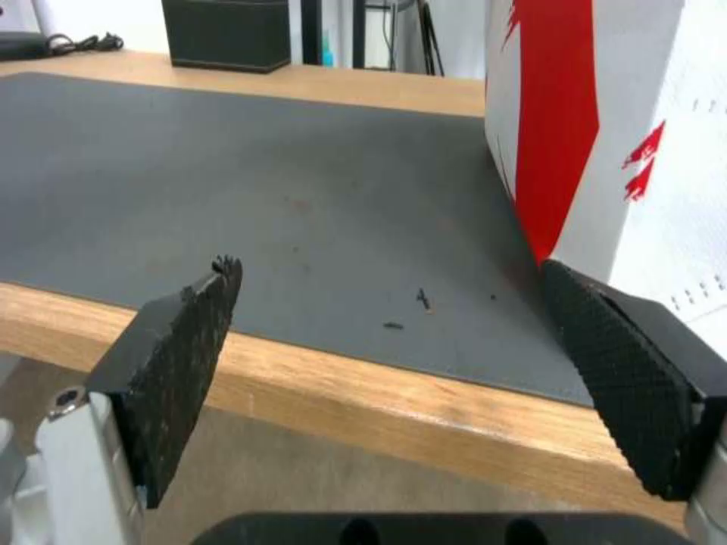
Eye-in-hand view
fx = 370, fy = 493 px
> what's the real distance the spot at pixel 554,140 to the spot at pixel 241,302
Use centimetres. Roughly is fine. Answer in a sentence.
The actual distance between the spot at pixel 554,140 and the spot at pixel 241,302 is close to 19 cm.
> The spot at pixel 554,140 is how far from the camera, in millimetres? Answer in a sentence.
From the viewpoint of this photo, the spot at pixel 554,140 is 193 mm away.
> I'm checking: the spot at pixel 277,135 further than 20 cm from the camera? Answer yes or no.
yes
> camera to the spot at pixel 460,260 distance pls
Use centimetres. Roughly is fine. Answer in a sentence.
The spot at pixel 460,260 is at a depth of 25 cm.
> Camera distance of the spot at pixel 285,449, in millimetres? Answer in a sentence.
In camera coordinates, the spot at pixel 285,449 has a depth of 1058 mm.
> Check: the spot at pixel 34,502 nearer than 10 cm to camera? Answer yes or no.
yes
